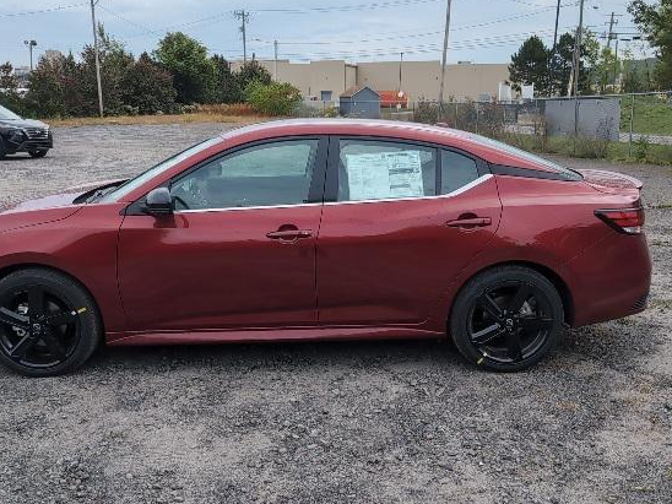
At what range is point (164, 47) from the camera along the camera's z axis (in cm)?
6210

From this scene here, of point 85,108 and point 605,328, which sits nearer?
point 605,328

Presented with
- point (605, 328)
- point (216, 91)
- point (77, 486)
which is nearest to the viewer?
point (77, 486)

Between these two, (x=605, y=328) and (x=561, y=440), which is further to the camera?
(x=605, y=328)

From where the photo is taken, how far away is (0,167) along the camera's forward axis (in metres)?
19.1

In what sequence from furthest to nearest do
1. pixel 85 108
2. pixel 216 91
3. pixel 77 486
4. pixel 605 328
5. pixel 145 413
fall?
pixel 216 91 > pixel 85 108 > pixel 605 328 > pixel 145 413 > pixel 77 486

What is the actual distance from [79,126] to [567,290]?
42050 millimetres

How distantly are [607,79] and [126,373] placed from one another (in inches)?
3227

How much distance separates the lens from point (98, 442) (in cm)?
379

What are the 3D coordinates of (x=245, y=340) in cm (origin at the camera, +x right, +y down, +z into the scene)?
(-57, 55, 465)

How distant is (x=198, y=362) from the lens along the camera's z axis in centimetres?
490

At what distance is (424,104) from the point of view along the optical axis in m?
29.5

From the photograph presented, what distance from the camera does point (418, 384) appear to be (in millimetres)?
4547

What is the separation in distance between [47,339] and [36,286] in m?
0.35

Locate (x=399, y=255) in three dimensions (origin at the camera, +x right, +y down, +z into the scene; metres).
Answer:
(0.39, 0.02, 4.58)

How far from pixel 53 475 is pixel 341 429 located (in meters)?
1.45

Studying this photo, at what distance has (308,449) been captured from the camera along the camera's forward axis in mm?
3718

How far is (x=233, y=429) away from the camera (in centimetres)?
394

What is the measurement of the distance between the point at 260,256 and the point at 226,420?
101 centimetres

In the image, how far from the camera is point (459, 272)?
182 inches

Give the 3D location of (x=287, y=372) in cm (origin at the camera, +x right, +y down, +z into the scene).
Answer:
(-31, 77, 475)

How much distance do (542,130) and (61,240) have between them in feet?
65.7

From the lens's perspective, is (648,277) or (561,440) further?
(648,277)
